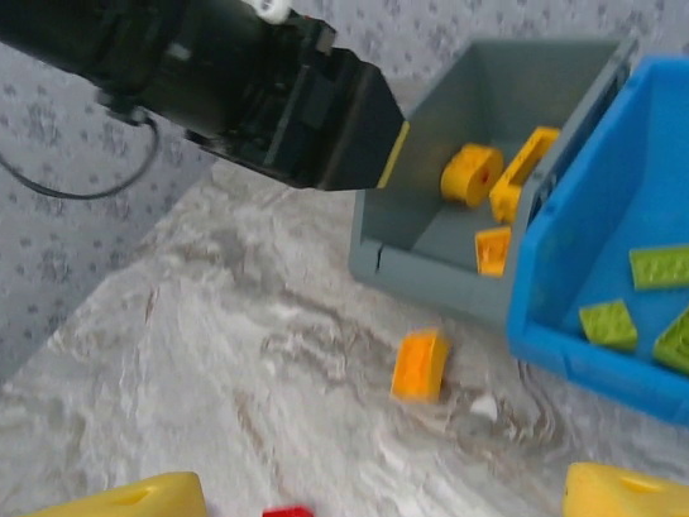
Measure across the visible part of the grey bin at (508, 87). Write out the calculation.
True span ≈ 25.6 cm
Opposite edges: (411, 300), (540, 39)
Span in the image = √((540 - 411)² + (300 - 39)²) = 291 px
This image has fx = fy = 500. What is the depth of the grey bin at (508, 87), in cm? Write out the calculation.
Distance = focal length · true span / span in the image = 500 · 25.6 / 291 = 44.0 cm
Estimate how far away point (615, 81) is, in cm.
37.0
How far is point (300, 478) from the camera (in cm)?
38.0
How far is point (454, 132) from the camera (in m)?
0.471
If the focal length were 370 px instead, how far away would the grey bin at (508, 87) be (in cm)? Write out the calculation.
Distance = focal length · true span / span in the image = 370 · 25.6 / 291 = 32.5 cm
